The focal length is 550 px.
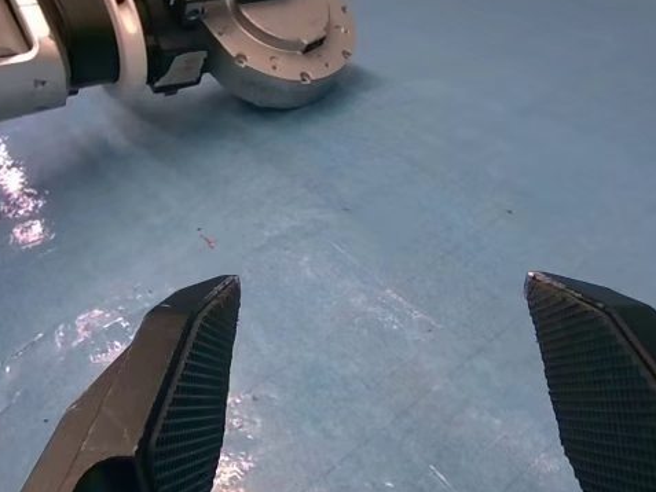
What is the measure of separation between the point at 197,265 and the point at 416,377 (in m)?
0.098

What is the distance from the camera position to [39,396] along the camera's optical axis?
7.21 inches

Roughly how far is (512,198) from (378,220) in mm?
56

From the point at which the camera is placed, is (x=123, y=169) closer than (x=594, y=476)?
No

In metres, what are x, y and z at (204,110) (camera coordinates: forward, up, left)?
(0.318, 0.080, 0.073)

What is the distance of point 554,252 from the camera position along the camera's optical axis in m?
0.201

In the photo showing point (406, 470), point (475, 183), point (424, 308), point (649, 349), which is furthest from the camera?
point (475, 183)

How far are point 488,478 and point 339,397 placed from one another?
47 mm

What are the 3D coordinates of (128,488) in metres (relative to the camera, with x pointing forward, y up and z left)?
(0.061, -0.027, 0.022)

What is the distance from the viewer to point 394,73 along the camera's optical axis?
335 mm

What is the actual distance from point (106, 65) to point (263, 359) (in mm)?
168

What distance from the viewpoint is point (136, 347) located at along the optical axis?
2.89 inches

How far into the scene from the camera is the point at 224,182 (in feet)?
0.846

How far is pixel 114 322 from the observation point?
20.3 cm

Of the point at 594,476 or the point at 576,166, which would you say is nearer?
the point at 594,476

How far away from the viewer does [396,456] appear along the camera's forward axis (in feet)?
0.491

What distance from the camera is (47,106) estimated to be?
0.818 ft

